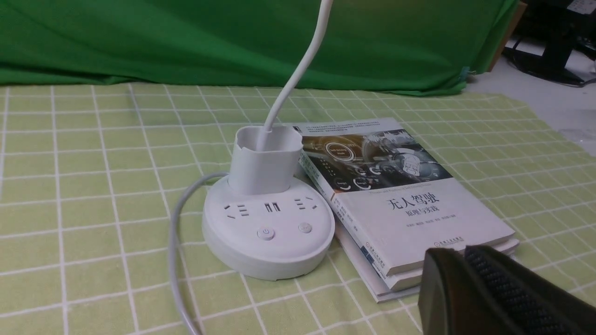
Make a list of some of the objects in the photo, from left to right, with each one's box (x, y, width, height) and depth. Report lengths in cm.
white round power strip: [203, 176, 132, 105], 39.4 cm
white paperback book: [291, 118, 224, 159], 47.3 cm
white paperback book: [335, 222, 185, 81], 39.3 cm
black monitor stand: [503, 24, 81, 62], 112.8 cm

